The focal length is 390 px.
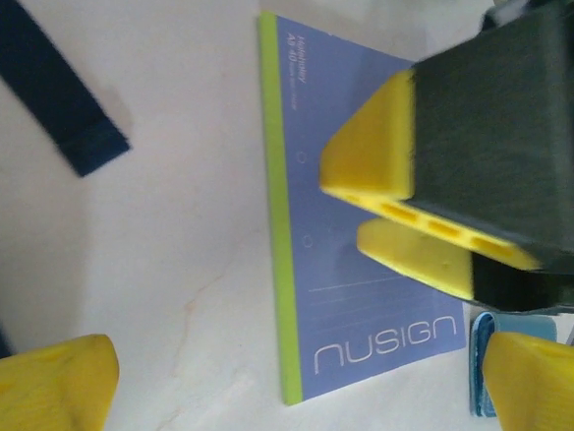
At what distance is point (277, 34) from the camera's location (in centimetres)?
22.0

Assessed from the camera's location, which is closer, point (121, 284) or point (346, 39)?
point (121, 284)

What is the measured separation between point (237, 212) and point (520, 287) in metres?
0.137

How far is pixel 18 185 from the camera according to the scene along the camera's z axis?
5.71 inches

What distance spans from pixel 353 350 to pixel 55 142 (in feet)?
0.602

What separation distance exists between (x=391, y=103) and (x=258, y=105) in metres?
0.127

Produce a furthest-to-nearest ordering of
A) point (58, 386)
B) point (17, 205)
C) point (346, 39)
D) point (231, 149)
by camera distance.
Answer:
point (346, 39)
point (231, 149)
point (17, 205)
point (58, 386)

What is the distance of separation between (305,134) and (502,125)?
149mm

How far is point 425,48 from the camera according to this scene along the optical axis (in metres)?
0.303

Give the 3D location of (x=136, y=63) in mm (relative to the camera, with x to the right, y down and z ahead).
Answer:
(-68, -69, 174)

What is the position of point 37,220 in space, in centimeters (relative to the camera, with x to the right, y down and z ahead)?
(-9.5, 0.2, 14.7)

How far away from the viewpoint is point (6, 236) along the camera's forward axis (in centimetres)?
14.1

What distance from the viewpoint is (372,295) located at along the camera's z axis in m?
0.238

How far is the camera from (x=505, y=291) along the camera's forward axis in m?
0.181

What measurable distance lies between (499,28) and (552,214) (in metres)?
0.045

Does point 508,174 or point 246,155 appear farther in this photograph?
point 246,155

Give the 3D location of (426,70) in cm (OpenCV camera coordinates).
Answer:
(3.3, -3.5, 9.1)

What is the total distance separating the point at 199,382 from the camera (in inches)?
6.86

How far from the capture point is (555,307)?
13.6 cm

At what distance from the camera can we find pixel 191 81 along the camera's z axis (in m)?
0.188

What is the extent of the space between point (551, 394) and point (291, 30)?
0.216 m

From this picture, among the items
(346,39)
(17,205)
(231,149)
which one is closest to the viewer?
(17,205)

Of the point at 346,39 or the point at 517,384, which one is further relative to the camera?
the point at 346,39
